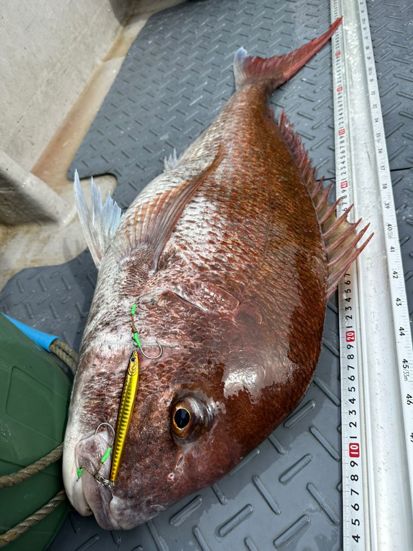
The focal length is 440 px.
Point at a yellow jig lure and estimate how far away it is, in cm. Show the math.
Pixel: (124, 413)
Opposite edges: (111, 481), (137, 352)
Size in the image = √((137 − 111)² + (481 − 352)²) = 132 px
True size ≈ 8.8 cm
Distance from the camera = focal length × true size ÷ size in the image = 440 × 8.8 ÷ 132 = 29.3 cm
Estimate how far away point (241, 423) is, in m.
0.301
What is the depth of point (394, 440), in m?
0.341
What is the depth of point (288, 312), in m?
0.333
